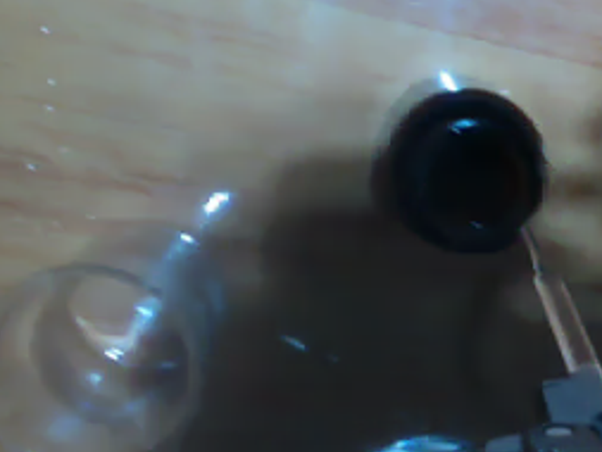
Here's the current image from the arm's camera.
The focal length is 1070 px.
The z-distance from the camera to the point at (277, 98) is 37.8 centimetres.
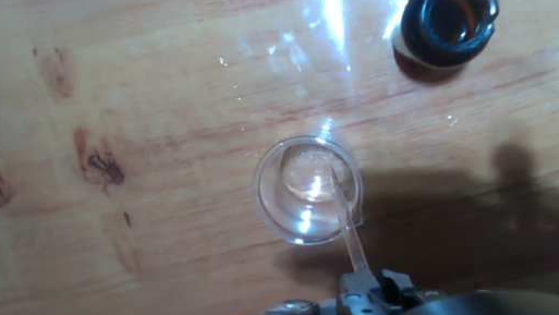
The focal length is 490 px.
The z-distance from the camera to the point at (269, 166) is 40.4 centimetres.
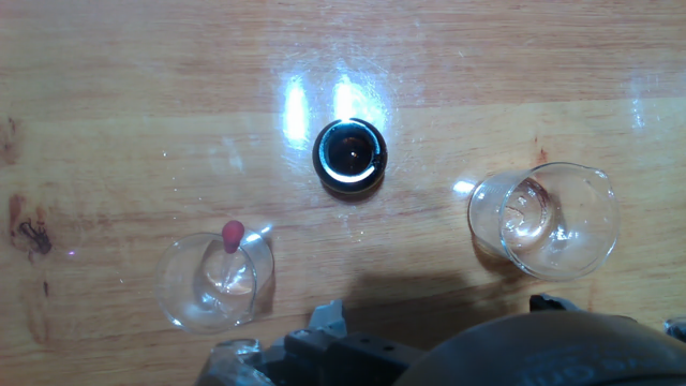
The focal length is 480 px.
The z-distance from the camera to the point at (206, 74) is 42.3 centimetres.
